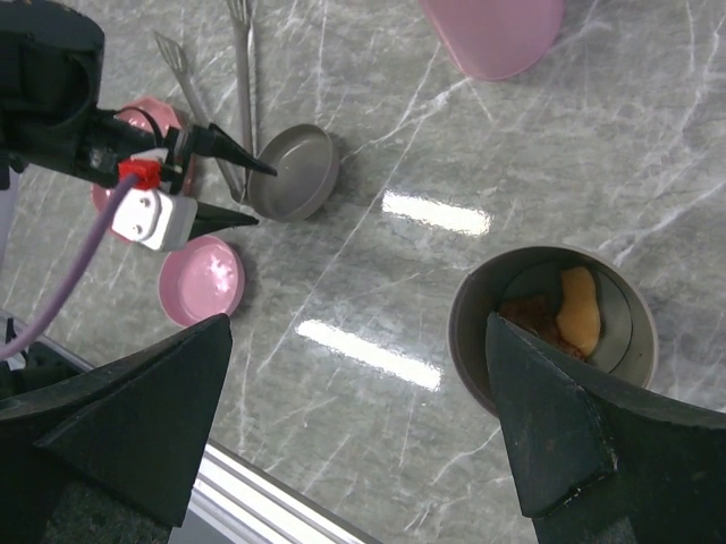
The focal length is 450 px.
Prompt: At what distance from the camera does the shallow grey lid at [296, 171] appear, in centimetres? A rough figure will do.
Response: 50 cm

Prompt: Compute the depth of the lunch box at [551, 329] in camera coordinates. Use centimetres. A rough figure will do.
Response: 36 cm

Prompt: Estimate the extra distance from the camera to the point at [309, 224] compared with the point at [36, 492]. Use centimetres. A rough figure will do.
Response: 43 cm

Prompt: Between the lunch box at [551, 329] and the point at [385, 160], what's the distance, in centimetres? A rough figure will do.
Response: 23 cm

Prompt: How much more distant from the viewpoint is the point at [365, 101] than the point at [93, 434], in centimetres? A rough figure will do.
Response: 39 cm

